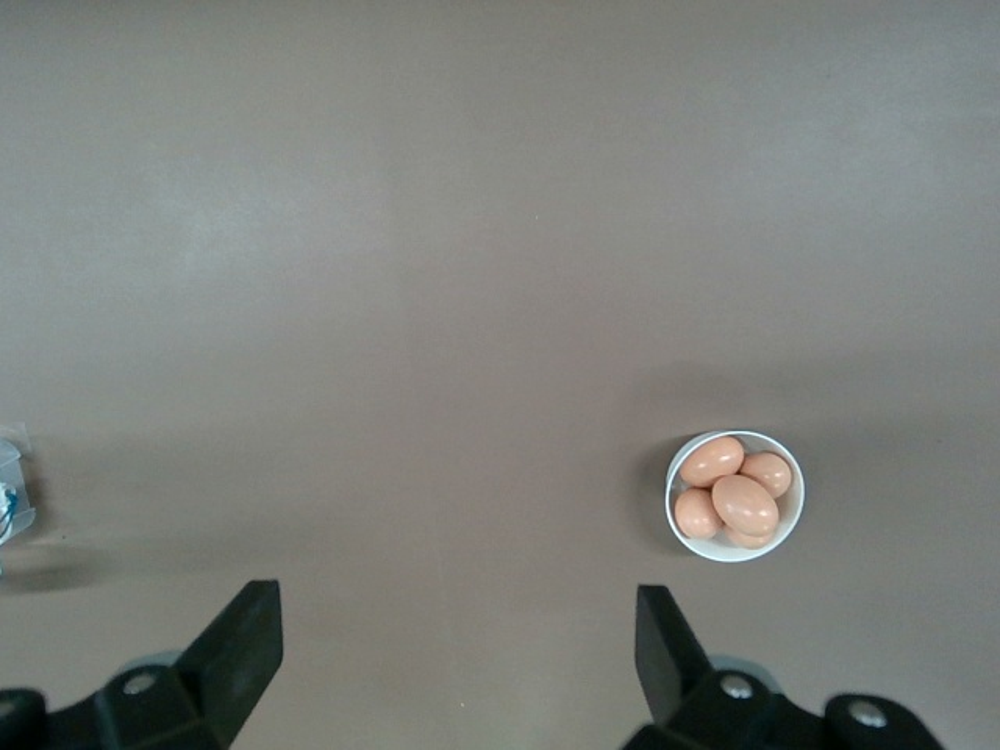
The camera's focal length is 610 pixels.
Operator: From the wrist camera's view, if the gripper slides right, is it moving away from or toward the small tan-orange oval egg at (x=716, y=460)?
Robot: toward
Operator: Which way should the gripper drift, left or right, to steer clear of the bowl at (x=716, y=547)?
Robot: left
